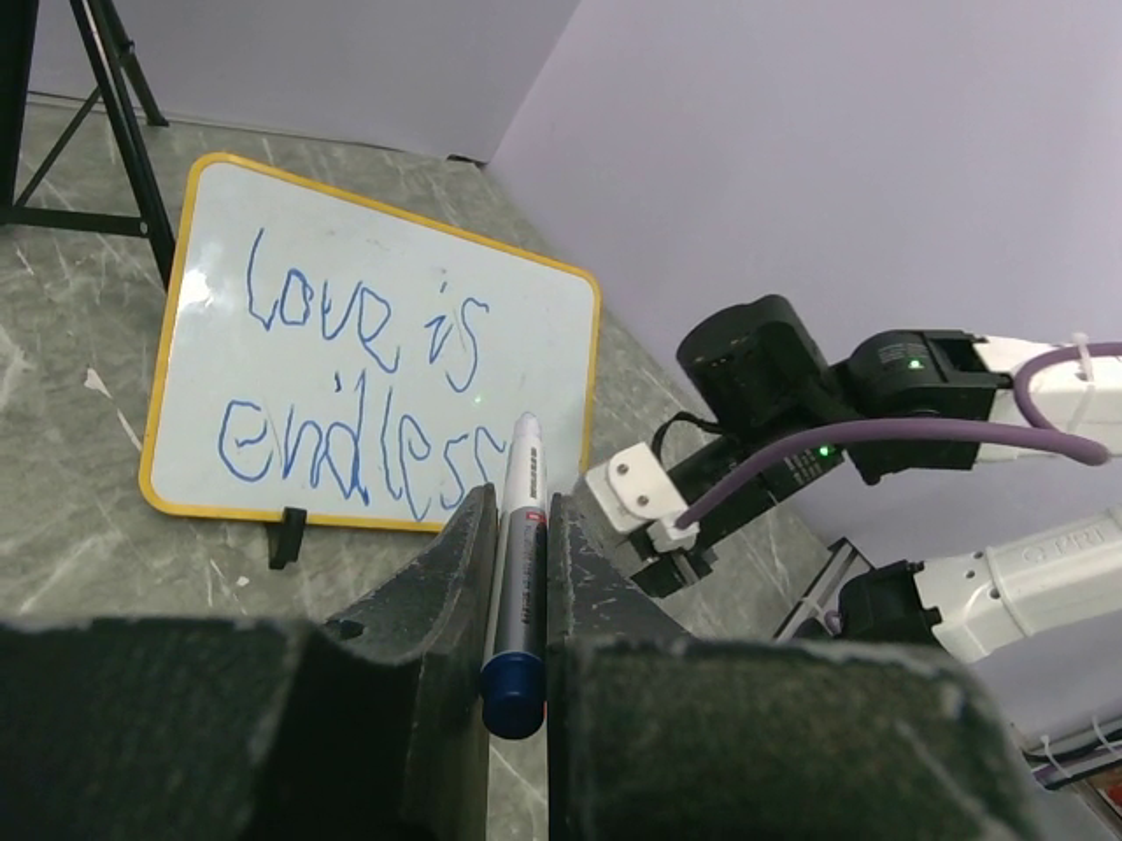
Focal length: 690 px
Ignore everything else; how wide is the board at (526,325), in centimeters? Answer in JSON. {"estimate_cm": 21.0}
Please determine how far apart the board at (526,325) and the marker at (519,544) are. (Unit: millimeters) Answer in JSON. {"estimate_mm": 402}
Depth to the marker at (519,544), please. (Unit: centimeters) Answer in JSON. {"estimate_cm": 12.8}
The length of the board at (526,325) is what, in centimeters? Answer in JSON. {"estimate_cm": 30.1}
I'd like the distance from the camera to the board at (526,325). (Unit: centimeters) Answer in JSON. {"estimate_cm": 51.7}
